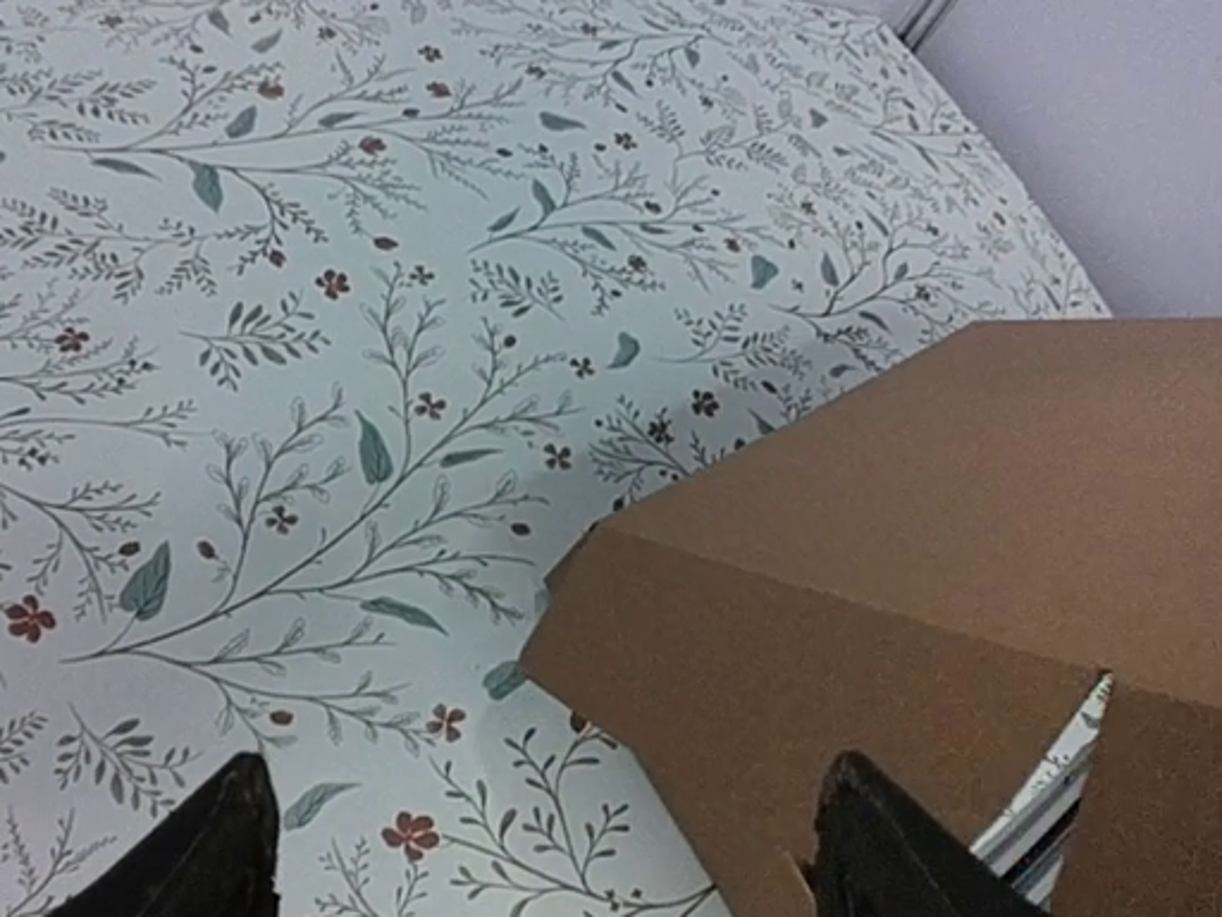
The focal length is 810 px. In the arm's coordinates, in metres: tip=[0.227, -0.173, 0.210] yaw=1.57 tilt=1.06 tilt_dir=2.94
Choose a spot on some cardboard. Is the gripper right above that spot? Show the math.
Cardboard: pixel (1048, 505)
Spot straight below the gripper: (351, 838)
Error right in the picture ≈ 0.157 m
Error up in the picture ≈ 0.074 m
Picture right, in the arm's axes = (cos(yaw), sin(yaw)) = (cos(1.57), sin(1.57)) = (0.001, 1.000)
Picture up, in the arm's axes = (-sin(yaw), cos(yaw)) = (-1.000, 0.001)
Move = error right * picture right + error up * picture up = 0.157 * (0.001, 1.000) + 0.074 * (-1.000, 0.001) = (-0.074, 0.157) m
Goal = tip + move = (0.227, -0.173) + (-0.074, 0.157) = (0.153, -0.016) m
Distance to move = sqrt((-0.074)^2 + 0.157^2) = 0.174 m
Lined up (within 0.02 m)? 0.174 >= 0.02, so no
